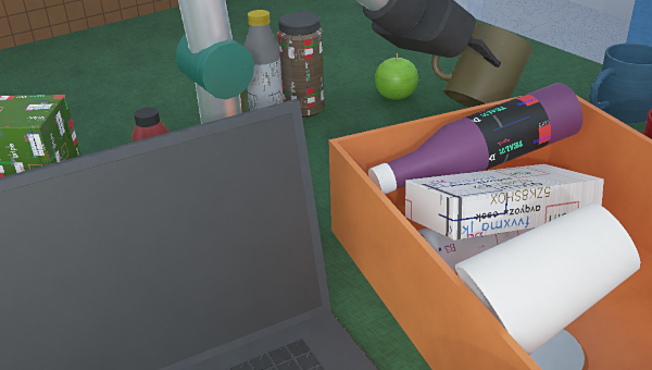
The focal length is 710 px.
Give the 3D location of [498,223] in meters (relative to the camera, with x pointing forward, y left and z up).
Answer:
(0.658, -0.159, -0.036)

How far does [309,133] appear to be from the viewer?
1028 mm

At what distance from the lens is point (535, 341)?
52.2 centimetres

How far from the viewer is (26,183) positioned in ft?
1.730

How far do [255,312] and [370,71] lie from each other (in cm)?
65.1

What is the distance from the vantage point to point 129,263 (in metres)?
0.582

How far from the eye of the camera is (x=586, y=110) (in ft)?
2.668

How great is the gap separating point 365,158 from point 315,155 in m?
0.199

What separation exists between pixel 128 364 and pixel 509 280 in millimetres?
329

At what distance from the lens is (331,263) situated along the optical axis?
774 mm

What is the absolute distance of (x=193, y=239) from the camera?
0.604 m

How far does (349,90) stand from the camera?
3.756ft

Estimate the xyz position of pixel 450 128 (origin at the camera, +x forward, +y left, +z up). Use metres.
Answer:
(0.734, -0.128, 0.057)

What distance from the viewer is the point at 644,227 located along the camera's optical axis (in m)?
0.768

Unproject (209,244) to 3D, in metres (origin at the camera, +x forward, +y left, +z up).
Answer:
(0.612, 0.102, -0.052)
